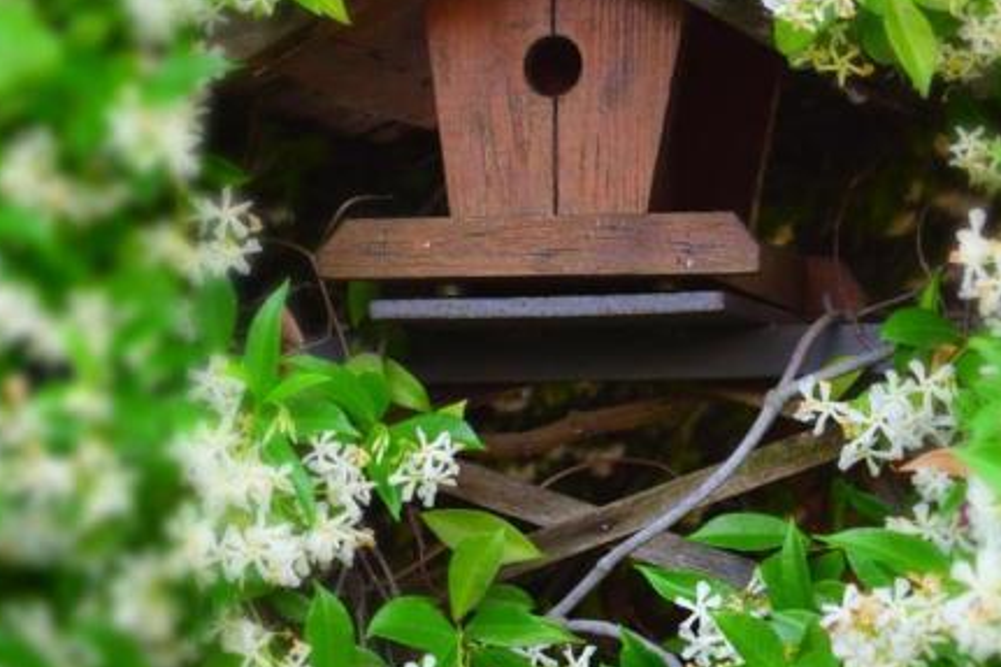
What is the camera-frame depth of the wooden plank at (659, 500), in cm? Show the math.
Opposite edges: (522, 563), (837, 445)
Real size parallel to the image plane ~ 33.7 cm
Size in the image = sqrt((837 - 522)**2 + (563 - 445)**2) = 336 px
Focal length ~ 2430 px
Distance = focal length * real size / size in the image = 2430 * 33.7 / 336 = 243.7 cm
